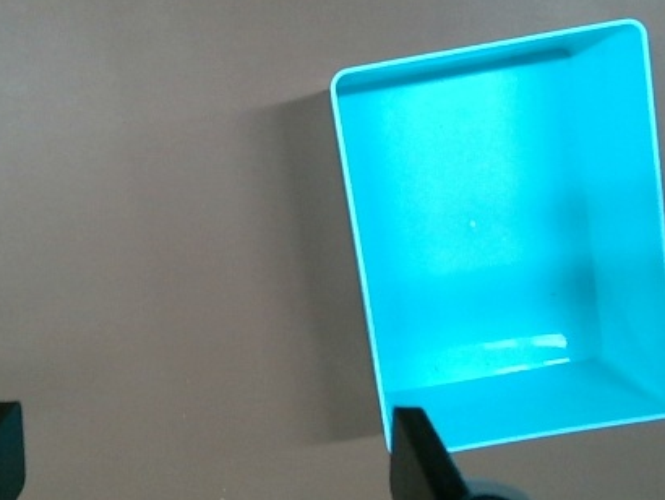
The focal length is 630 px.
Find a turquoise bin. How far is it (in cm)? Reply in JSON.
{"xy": [501, 159], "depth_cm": 57.1}
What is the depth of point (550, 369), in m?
0.594
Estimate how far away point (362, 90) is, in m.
0.563
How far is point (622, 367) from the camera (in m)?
0.574
